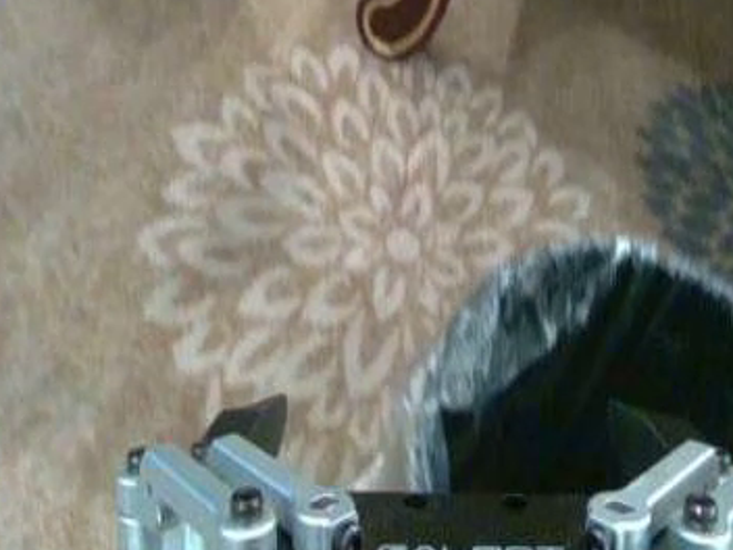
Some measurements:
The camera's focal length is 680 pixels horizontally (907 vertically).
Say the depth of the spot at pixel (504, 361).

Estimated at 11.6 in.

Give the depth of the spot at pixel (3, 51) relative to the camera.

About 25.6 in from the camera.

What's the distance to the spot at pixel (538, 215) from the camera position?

Looks like 27.1 in.

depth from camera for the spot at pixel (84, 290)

Roughly 21.8 in.

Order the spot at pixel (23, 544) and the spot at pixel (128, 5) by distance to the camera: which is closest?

The spot at pixel (23, 544) is nearer.

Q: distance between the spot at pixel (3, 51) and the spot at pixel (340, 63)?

Roughly 12.9 in.

